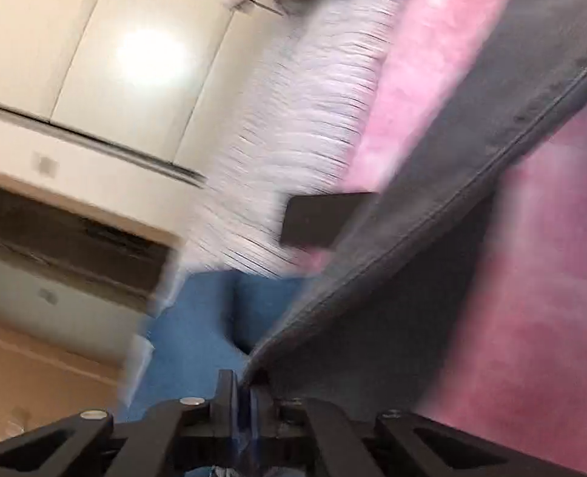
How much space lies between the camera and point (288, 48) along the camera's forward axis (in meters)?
0.676

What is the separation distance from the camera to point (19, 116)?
1.766m

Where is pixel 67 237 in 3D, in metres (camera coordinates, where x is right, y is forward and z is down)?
(-1.797, 3.286, -0.028)

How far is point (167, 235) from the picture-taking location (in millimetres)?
2054

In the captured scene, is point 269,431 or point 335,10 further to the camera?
point 335,10

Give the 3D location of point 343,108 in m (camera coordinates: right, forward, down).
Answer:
(0.073, 0.623, -0.184)

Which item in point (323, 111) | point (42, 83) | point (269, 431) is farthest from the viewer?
point (42, 83)

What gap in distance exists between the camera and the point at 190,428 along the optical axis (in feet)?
0.313

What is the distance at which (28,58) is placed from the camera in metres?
1.696

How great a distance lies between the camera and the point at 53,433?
0.250ft

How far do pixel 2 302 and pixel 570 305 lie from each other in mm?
3534

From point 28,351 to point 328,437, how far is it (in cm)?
228.9

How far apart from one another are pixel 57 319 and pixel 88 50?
6.903 ft

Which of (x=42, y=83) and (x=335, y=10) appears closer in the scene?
(x=335, y=10)

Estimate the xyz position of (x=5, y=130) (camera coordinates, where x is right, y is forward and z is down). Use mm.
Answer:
(-1310, 1744, -532)

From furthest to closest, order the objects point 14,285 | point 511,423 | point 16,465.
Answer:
point 14,285 > point 511,423 > point 16,465

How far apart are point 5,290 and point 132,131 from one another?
1.870 m

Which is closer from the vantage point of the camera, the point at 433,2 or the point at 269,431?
the point at 269,431

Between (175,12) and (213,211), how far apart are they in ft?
4.949

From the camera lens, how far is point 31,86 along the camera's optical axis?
5.694ft

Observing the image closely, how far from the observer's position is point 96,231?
11.382 ft

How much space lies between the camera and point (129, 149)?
6.362ft

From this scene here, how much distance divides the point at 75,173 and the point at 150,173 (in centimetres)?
35.5
